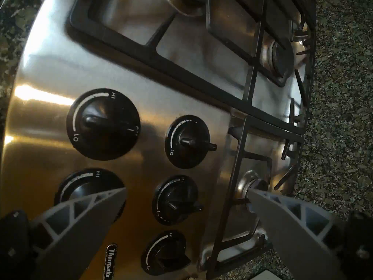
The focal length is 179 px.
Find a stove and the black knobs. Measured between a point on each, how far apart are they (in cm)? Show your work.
Stove: pixel (56, 63), depth ~ 13.6 cm
Black knobs: pixel (102, 124), depth ~ 14.2 cm
Gap across the image ~ 6.8 cm
Depth gap = 14.2 - 13.6 = 0.6 cm
Straight-line distance = sqrt(gap across the image**2 + depth gap**2) = sqrt(6.8**2 + 0.6**2) = 6.8 cm
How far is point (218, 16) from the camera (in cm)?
21.0
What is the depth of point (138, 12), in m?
0.189
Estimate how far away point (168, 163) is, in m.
0.215
